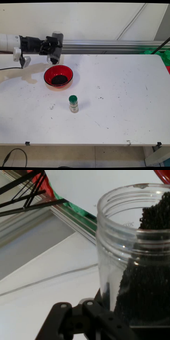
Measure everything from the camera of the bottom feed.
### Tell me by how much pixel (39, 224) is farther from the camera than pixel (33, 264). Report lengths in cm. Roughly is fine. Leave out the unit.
22

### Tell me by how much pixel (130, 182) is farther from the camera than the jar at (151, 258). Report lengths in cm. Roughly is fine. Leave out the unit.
26

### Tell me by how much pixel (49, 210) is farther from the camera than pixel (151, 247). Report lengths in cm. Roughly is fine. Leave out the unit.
101

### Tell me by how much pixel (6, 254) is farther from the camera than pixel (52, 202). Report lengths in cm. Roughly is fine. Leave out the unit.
17

